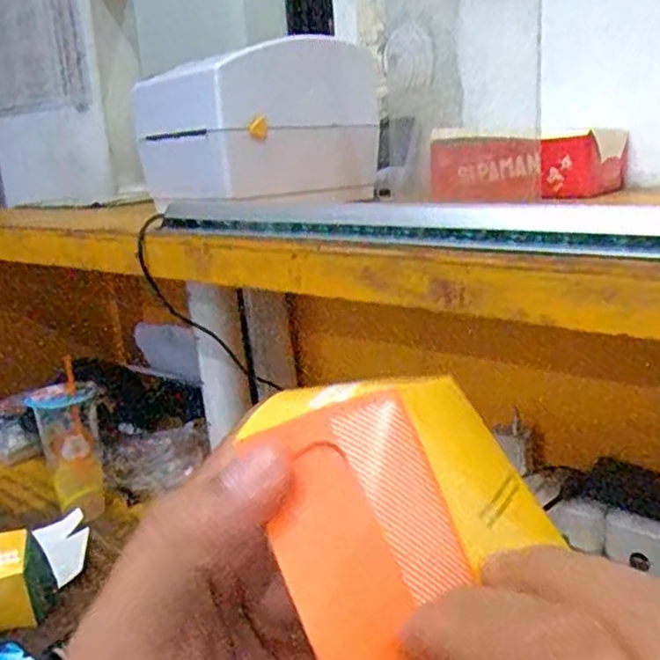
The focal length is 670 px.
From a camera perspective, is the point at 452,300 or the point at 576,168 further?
the point at 576,168

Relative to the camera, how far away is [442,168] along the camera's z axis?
2.420ft

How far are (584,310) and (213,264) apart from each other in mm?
304

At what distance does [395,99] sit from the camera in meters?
0.883

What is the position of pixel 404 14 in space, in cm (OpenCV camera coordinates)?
(9.2, -39.2, 83.1)

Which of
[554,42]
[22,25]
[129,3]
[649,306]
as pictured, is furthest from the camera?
[22,25]

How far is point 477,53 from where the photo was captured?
2.581 feet

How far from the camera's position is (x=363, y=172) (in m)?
0.752

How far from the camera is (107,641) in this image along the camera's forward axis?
0.153 m

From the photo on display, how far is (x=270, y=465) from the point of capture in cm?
16.6

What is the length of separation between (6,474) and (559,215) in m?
0.886

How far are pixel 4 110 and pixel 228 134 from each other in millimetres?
986

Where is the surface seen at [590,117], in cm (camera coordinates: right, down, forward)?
(28.1, -22.9, 72.0)

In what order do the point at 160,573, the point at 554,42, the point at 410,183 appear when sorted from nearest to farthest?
the point at 160,573
the point at 554,42
the point at 410,183

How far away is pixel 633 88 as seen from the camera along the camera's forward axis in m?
0.734

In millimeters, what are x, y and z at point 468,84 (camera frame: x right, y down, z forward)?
(166, -295, 803)

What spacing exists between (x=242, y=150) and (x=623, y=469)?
1.731 ft

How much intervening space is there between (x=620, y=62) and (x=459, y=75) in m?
0.179

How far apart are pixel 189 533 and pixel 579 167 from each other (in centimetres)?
59.6

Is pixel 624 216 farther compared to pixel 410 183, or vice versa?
pixel 410 183

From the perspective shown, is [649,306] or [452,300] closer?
[649,306]

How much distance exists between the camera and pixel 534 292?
0.376m

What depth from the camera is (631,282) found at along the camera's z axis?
0.338 meters
